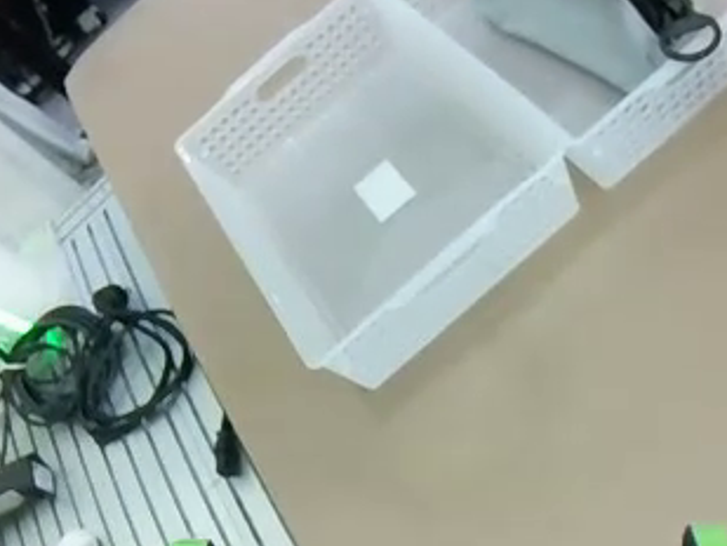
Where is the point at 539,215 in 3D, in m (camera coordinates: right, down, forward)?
(0.114, -0.038, 0.546)

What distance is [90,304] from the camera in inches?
40.04

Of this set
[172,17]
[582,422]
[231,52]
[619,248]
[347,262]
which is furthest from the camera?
[172,17]

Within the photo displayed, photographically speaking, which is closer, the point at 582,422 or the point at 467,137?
the point at 582,422

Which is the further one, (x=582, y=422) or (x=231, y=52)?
(x=231, y=52)

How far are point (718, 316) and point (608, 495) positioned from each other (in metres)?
0.128

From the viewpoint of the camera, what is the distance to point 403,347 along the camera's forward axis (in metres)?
0.565

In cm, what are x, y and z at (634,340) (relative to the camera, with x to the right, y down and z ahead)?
(16.7, 4.1, 51.0)

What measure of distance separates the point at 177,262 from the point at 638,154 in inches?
16.26

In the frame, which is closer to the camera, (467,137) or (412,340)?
(412,340)

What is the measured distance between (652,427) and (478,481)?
0.113 meters

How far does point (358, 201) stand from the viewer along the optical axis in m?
0.679

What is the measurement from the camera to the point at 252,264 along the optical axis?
60.6 cm

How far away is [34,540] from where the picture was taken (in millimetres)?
888

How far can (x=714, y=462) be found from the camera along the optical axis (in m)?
0.448

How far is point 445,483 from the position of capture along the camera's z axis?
52.8 cm

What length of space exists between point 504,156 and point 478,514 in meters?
0.266

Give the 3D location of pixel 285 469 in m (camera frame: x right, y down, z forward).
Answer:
(-0.056, 0.138, 0.594)

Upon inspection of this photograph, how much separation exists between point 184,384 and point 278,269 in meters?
0.292

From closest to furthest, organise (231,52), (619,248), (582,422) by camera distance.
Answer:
1. (582,422)
2. (619,248)
3. (231,52)

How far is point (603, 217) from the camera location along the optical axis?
0.561 m

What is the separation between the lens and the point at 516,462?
1.678 ft

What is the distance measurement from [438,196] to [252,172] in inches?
7.64
